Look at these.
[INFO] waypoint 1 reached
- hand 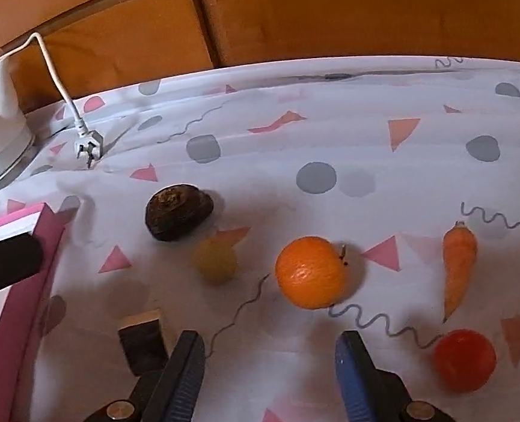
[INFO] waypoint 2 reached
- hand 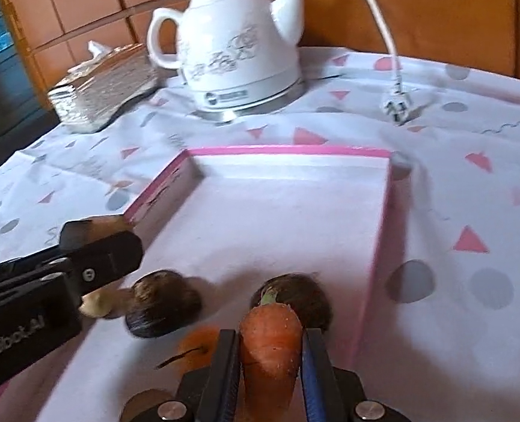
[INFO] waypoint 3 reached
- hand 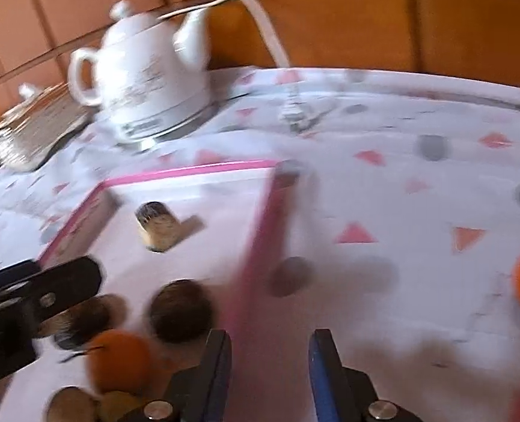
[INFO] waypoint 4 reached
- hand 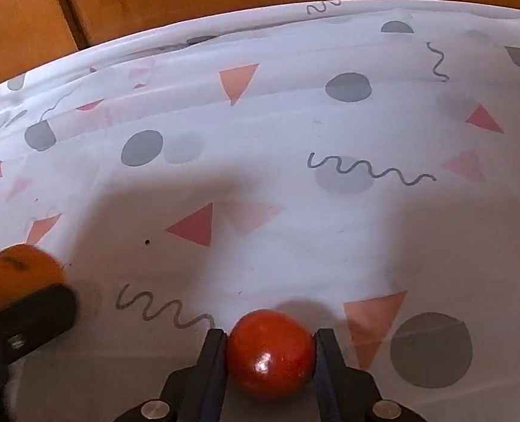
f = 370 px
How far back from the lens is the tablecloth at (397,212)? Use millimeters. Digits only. 161
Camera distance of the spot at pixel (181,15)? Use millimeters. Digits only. 342
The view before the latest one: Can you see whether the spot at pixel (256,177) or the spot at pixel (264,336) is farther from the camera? spot at pixel (256,177)
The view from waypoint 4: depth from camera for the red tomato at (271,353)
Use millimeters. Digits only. 102
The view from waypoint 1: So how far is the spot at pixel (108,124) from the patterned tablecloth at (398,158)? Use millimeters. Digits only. 345
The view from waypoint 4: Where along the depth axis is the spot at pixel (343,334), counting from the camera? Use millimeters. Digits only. 124
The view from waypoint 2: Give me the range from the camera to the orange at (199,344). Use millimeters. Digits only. 159
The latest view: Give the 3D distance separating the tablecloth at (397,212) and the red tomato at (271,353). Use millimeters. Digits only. 93
